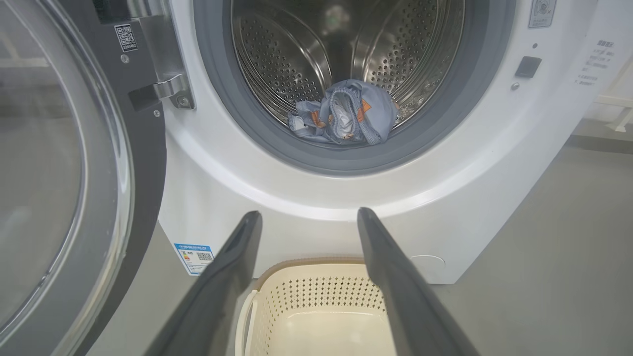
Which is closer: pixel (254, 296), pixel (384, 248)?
pixel (384, 248)
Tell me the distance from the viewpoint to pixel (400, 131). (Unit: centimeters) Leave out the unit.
34.8
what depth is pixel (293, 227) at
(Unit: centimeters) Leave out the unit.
39.3
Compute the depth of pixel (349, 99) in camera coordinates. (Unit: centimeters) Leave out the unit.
34.8
